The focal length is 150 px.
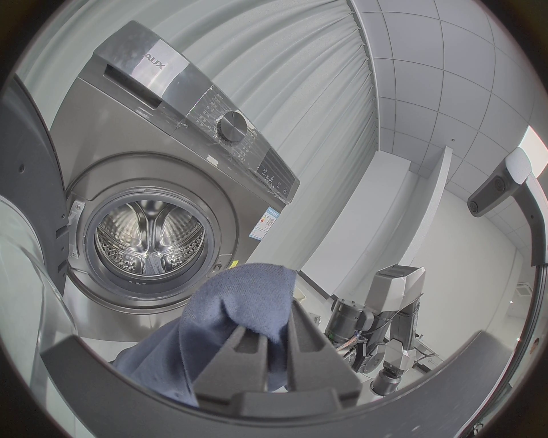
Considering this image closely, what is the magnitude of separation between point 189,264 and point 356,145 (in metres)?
2.276

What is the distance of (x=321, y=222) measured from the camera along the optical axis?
82.06 inches

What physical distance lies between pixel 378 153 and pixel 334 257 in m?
2.282

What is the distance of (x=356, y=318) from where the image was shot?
0.211 metres

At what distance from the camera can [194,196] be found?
295 millimetres

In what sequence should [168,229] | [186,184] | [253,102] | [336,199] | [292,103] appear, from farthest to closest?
[336,199] > [292,103] > [253,102] > [168,229] > [186,184]

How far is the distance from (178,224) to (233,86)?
75.2 centimetres

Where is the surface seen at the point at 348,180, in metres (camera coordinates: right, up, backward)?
(1.131, 0.584, -2.067)

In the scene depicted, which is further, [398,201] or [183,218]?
[398,201]

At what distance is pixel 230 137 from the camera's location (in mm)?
251

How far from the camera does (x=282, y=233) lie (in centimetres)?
150.7

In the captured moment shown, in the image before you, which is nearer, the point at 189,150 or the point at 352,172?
the point at 189,150

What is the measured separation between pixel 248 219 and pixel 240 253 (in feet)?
0.408

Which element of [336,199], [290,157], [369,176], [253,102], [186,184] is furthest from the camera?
[369,176]

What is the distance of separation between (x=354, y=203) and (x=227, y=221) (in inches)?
102.83

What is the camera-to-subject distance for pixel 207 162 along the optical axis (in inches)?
10.45

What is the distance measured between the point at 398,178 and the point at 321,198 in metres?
1.901

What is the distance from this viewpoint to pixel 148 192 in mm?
222

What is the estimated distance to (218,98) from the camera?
0.215 m

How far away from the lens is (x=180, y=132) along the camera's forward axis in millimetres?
206

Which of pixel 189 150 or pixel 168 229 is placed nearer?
pixel 189 150

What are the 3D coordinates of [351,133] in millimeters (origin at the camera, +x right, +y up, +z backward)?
(947, 1044, -1526)

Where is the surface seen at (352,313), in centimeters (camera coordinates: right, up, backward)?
(13.9, -16.9, -21.6)
